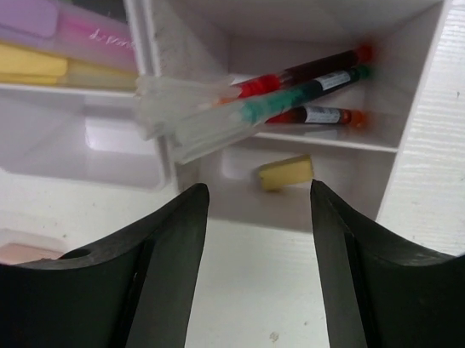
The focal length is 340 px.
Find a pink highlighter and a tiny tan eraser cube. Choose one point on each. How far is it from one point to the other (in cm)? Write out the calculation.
Pink highlighter: at (33, 19), depth: about 13.4 cm
Tiny tan eraser cube: at (279, 174), depth: about 21.7 cm
Difference across the image: about 12.2 cm
Depth difference = 21.7 - 13.4 = 8.3 cm
Straight-line distance = sqrt(difference across the image^2 + depth difference^2) = sqrt(12.2^2 + 8.3^2) = 14.8 cm
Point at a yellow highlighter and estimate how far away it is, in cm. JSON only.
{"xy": [20, 65], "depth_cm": 14.6}
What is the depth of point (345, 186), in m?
0.22
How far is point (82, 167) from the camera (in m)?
0.20
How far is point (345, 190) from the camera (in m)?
0.22
